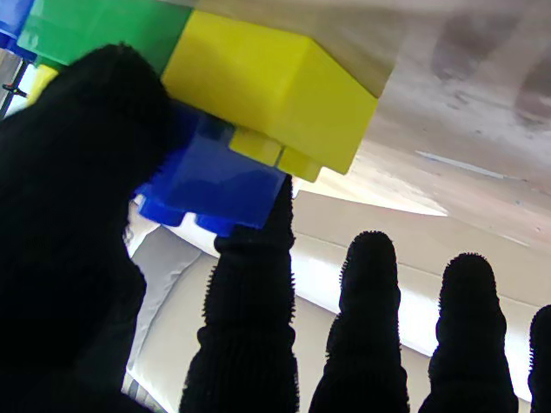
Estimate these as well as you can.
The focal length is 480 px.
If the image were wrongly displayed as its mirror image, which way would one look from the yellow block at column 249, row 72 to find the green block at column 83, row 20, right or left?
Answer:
Right
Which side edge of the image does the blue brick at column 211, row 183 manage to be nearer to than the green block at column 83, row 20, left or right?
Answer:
Right
